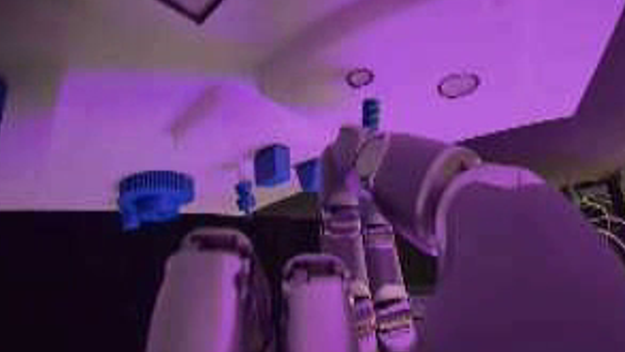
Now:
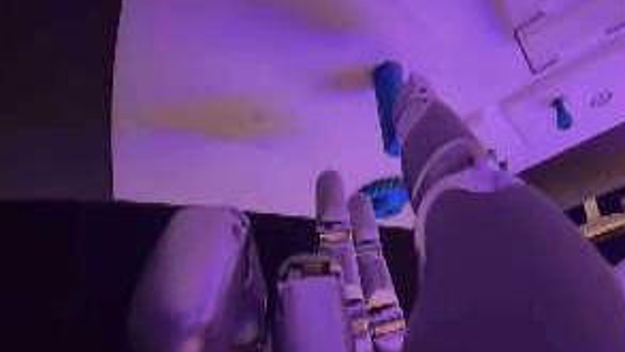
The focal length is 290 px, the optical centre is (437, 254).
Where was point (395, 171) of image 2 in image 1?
[154, 166]
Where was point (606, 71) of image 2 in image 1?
[456, 31]
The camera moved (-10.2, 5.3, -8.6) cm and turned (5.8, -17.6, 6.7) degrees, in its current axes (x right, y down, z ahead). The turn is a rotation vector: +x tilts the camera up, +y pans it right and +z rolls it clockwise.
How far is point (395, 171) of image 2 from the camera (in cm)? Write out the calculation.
Match in image 1: (154, 166)
Lens distortion: too large to triangulate
Depth ≈ 27.4 cm
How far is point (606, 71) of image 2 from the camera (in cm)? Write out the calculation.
Match in image 1: (456, 31)
Lens distortion: too large to triangulate
Depth ≈ 18.7 cm
